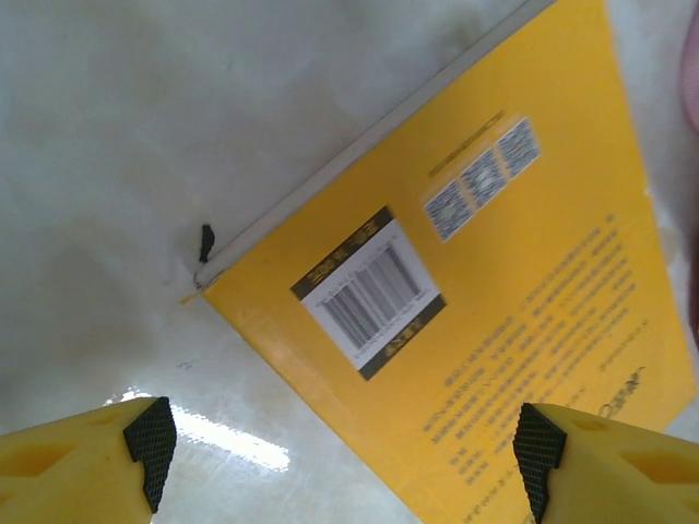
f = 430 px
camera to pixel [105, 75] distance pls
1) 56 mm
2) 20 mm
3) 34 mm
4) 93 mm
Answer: 4
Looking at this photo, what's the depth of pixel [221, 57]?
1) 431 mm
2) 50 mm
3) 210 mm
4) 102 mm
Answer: 4
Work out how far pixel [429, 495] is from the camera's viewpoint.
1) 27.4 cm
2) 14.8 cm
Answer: 2
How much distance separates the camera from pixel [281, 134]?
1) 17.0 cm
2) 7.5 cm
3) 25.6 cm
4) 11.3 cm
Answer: 4
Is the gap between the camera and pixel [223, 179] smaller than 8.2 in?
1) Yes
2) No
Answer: 1
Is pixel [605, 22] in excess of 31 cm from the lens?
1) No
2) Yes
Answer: 1
